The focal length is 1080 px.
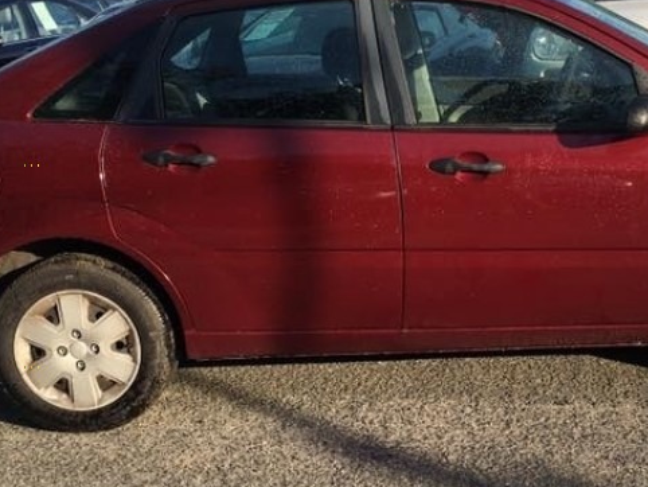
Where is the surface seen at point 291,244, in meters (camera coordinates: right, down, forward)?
(-0.12, 0.00, 3.96)

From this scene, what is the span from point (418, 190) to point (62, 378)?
4.91 ft

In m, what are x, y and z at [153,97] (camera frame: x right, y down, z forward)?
(-0.62, -0.54, 4.07)

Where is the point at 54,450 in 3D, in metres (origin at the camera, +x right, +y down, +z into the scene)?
(-0.97, 0.75, 4.09)

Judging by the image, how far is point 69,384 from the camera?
414 centimetres

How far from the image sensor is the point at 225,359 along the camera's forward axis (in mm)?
4494

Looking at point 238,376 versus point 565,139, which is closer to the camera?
point 565,139

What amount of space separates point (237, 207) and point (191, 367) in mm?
1093

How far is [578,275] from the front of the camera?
3851mm

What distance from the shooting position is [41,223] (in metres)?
4.07

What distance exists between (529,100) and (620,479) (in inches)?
54.1

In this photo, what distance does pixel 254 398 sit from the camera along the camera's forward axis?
440cm

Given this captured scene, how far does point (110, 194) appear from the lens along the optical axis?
401 centimetres

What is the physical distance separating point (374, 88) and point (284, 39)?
410 millimetres

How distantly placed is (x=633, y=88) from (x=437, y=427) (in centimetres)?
144

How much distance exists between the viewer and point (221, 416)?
425 cm

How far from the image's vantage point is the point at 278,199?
12.9 ft

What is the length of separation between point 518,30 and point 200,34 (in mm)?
1193

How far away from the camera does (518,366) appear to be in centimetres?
447
